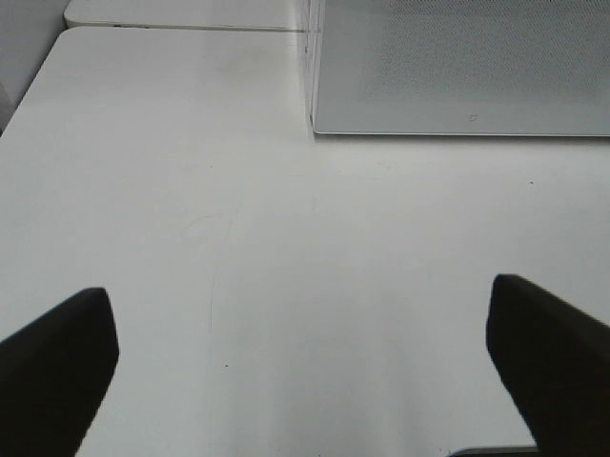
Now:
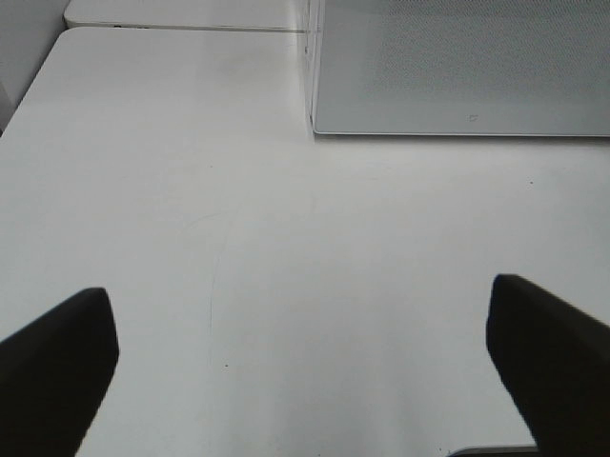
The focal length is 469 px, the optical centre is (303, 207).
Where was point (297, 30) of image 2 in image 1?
[297, 30]
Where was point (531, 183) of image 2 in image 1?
[531, 183]
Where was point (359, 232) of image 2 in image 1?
[359, 232]
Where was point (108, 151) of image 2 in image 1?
[107, 151]
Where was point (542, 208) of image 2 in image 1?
[543, 207]
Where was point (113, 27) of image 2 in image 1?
[113, 27]
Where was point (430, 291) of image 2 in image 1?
[430, 291]
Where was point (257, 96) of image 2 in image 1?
[257, 96]
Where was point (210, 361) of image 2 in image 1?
[209, 361]
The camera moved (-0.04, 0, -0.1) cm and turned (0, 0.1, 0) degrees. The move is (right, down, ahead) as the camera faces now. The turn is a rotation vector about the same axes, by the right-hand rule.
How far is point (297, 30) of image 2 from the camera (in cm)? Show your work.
Same point in image 1: (297, 30)
Lens distortion: small
With the camera's turn undone = (297, 30) rotated by (0, -0.1, 0) degrees = (296, 30)
Shift in x = 296 − 297 = -1 px, too small to triangulate
Estimated depth ≈ 70.6 cm
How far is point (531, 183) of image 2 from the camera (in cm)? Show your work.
Same point in image 1: (531, 183)
Lens distortion: small
With the camera's turn undone = (531, 183) rotated by (0, -0.1, 0) degrees = (530, 183)
Shift in x = 530 − 531 = -1 px, too small to triangulate
Estimated depth ≈ 50.8 cm
